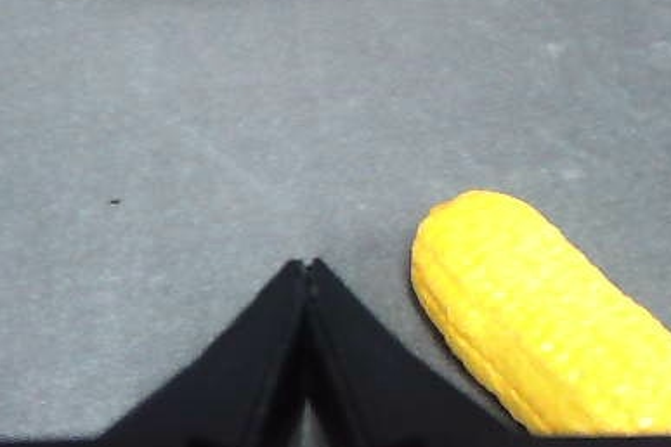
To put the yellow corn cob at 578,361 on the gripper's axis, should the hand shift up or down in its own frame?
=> down
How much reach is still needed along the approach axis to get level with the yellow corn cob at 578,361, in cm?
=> 4.9cm
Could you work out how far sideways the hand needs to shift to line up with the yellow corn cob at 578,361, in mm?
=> 63mm to the right
